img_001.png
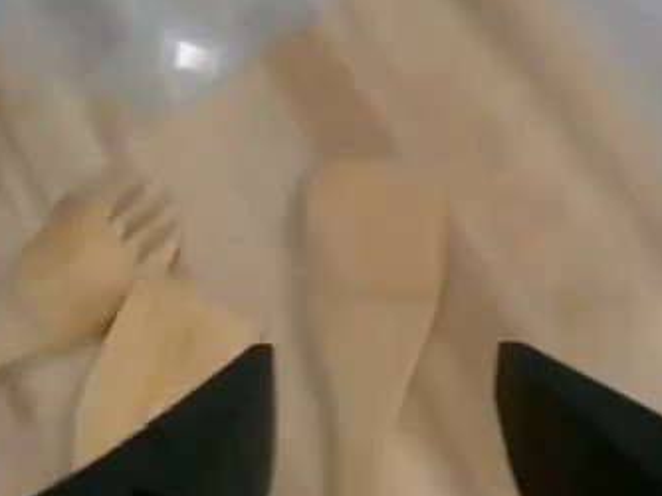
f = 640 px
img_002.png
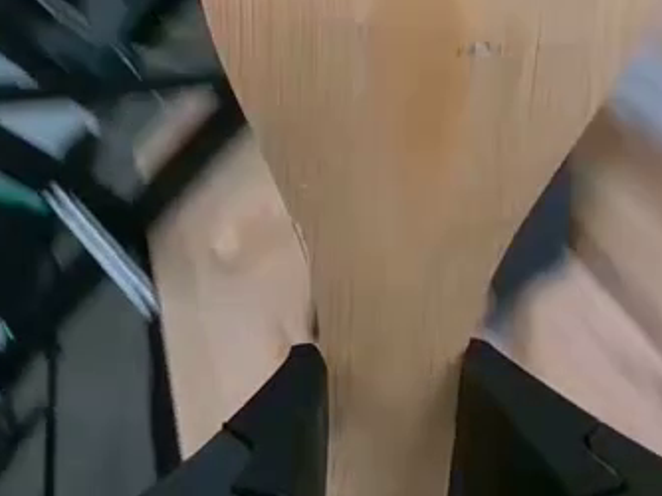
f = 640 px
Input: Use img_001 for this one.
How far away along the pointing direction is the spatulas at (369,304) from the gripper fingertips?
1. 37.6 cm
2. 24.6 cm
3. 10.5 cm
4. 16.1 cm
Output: 4
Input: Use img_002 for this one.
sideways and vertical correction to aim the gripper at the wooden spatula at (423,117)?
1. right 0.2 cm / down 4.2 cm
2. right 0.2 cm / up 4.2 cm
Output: 2
